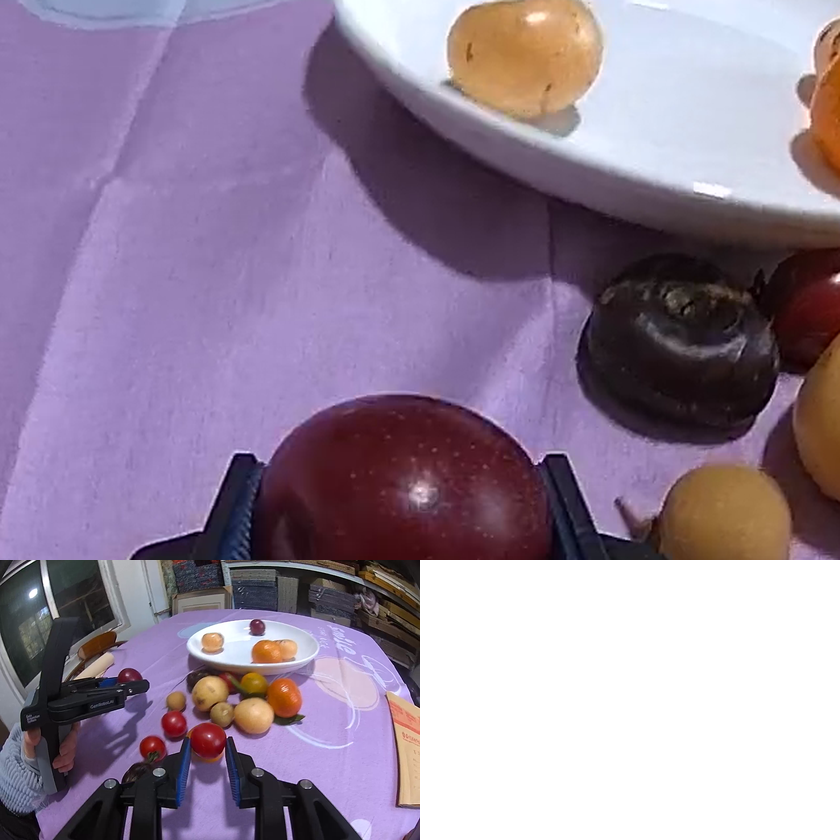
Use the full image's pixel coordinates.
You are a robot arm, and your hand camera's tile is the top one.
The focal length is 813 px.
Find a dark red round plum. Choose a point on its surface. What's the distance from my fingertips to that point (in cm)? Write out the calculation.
Where the fingertips would meet: pixel (400, 480), depth ≈ 13.1 cm
Dark red round plum: pixel (402, 540), depth ≈ 8.8 cm
Ahead = object depth - fingertip depth = 8.8 - 13.1 = -4.3 cm
Right of the fingertips ≈ 0.0 cm
Down from the fingertips ≈ -0.4 cm
Total distance = √(ahead² + right² + down²) = √((-4.3)² + 0.0² + (-0.4)²) = 4.3 cm
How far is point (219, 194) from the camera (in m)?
0.237
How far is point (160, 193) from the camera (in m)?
0.236
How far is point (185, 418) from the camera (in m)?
0.178
